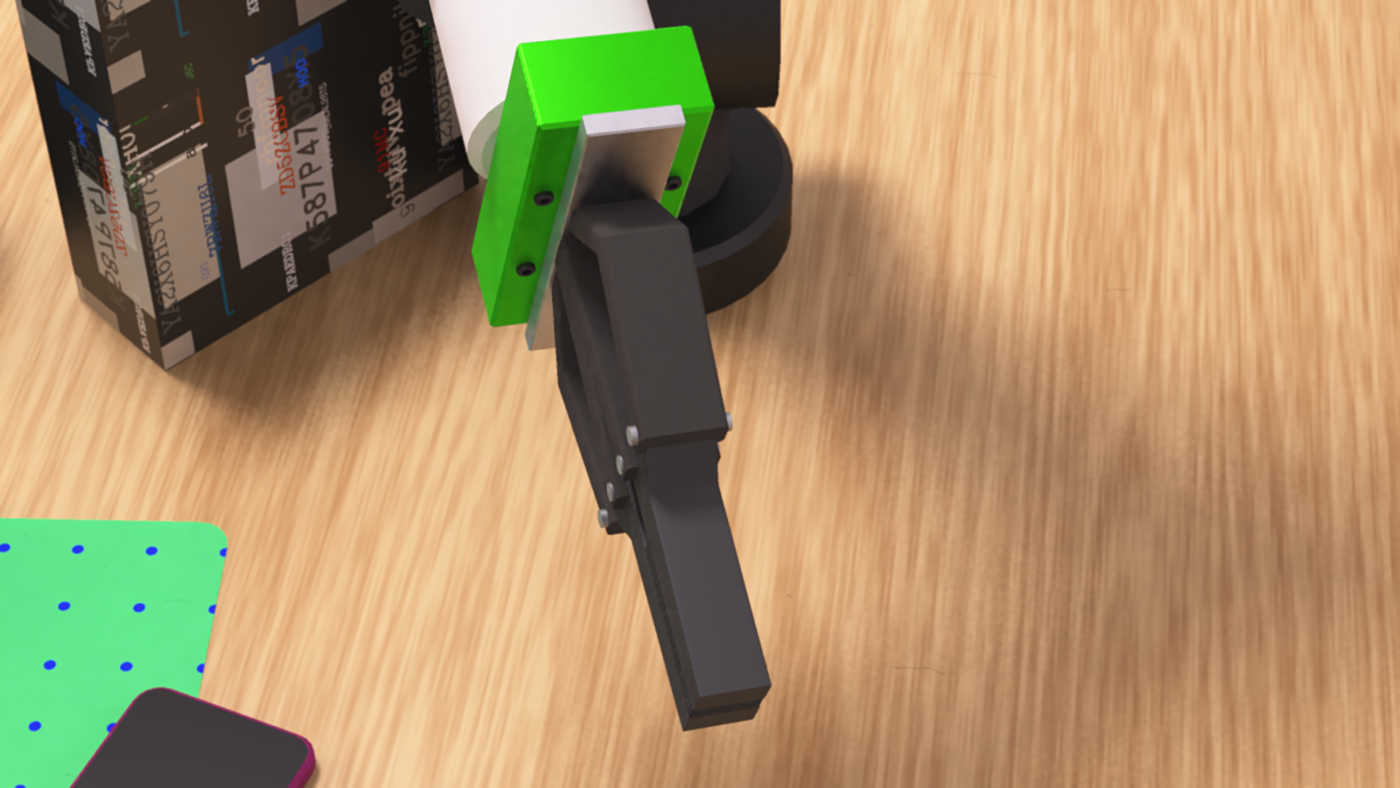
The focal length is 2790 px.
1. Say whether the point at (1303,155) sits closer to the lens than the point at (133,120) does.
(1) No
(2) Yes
(1) No
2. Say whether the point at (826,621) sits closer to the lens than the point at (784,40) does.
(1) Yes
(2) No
(1) Yes
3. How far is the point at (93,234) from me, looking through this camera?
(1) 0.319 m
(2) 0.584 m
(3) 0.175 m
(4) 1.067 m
(4) 1.067 m
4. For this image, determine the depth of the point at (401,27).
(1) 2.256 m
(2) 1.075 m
(2) 1.075 m
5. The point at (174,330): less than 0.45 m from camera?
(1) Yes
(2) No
(2) No
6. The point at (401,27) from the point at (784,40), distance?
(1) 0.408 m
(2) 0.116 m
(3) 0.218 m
(3) 0.218 m
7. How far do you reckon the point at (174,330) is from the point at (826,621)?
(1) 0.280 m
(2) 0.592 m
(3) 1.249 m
(1) 0.280 m
